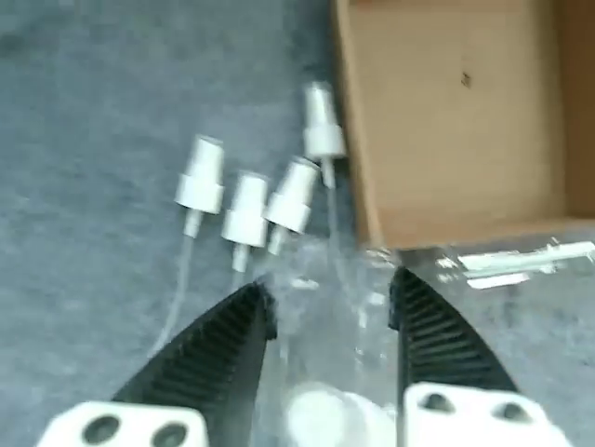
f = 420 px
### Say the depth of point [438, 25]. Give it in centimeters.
25.7 cm

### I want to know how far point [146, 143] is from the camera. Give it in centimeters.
24.9 cm

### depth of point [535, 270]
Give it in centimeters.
27.5 cm

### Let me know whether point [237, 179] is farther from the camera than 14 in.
nope

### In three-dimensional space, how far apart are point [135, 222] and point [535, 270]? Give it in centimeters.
25.5 cm

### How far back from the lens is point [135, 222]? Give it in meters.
0.252 m

